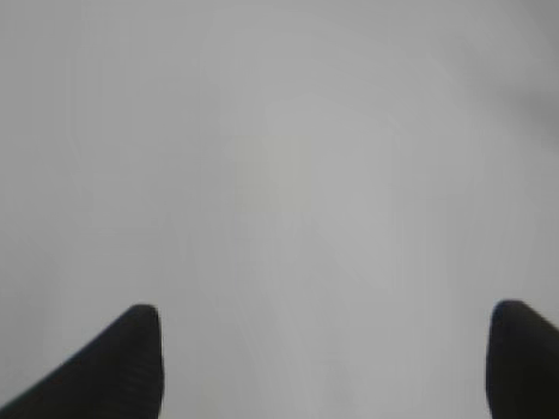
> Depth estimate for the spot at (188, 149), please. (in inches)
It's roughly 19.4 inches from the lens.
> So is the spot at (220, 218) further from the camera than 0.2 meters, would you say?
Yes
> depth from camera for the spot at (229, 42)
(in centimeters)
About 57.6 centimeters from the camera.
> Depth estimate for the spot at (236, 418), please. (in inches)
Around 14.0 inches.
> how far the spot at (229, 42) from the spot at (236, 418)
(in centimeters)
Straight line: 36.2 centimeters.
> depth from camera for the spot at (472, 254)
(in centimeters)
I'd say 40.6 centimeters.
